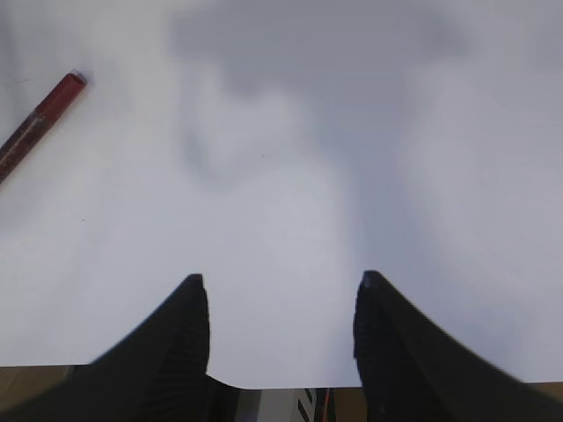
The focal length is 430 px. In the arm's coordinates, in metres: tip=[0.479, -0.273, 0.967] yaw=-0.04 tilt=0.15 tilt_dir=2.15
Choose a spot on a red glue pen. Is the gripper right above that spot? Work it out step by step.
Red glue pen: at (40, 123)
Where the gripper would land: (296, 154)
Error right in the image ≈ -0.165 m
Error up in the image ≈ 0.018 m
Image right, in the arm's axes = (cos(yaw), sin(yaw)) = (cos(-0.04), sin(-0.04)) = (0.999, -0.040)
Image up, in the arm's axes = (-sin(yaw), cos(yaw)) = (0.040, 0.999)
Move = error right · image right + error up · image up = -0.165 · (0.999, -0.040) + 0.018 · (0.040, 0.999) = (-0.164, 0.025) m
Goal = tip + move = (0.479, -0.273) + (-0.164, 0.025) = (0.315, -0.248) m
Length of the move = √((-0.164)² + 0.025²) = 0.166 m
Lined up (within 0.02 m)? 0.166 ≥ 0.02, so no
